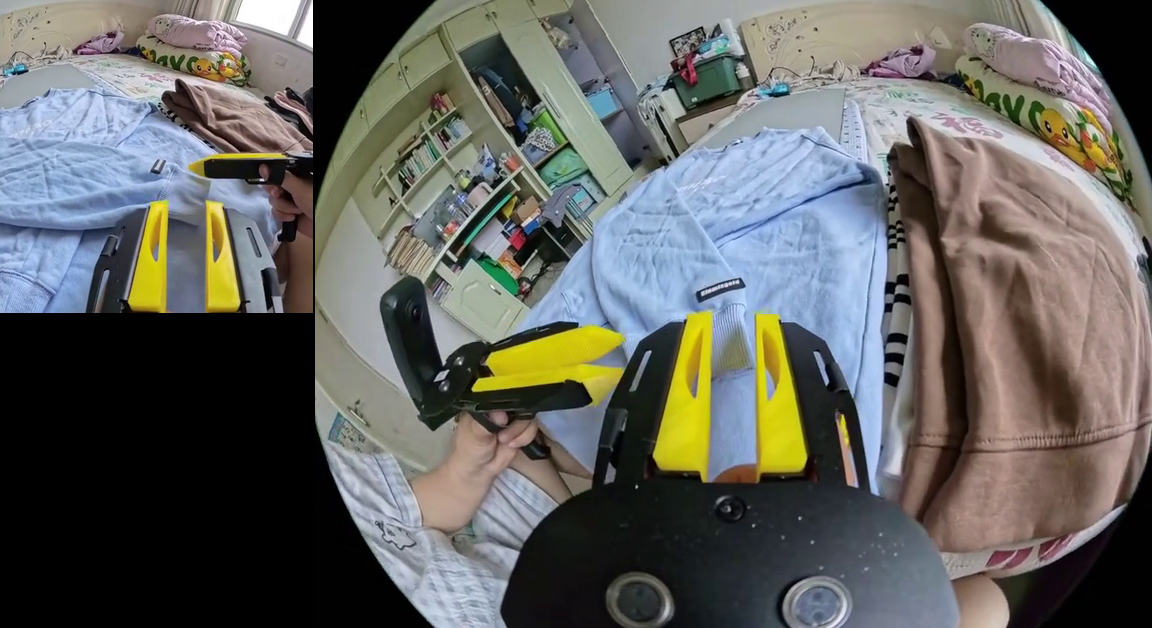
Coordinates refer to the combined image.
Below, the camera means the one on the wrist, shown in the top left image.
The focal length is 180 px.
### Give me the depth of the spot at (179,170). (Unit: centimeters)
Around 25.1 cm.

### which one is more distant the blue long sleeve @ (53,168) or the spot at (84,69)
The spot at (84,69).

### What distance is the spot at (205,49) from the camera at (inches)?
Around 41.8 in.

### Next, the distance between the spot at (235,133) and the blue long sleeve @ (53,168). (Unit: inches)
Around 13.8 in.

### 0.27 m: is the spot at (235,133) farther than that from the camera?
Yes.

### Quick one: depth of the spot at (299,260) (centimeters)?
Around 22.7 cm.

